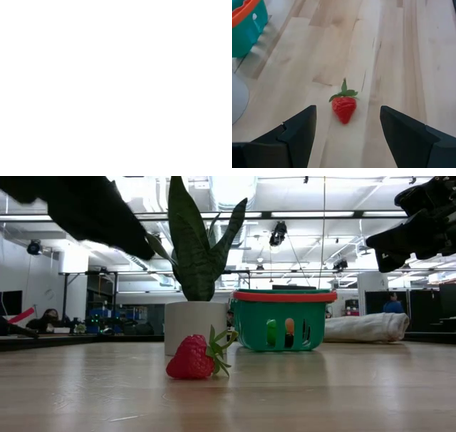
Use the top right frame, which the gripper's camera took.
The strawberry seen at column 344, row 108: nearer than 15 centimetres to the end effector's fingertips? Yes.
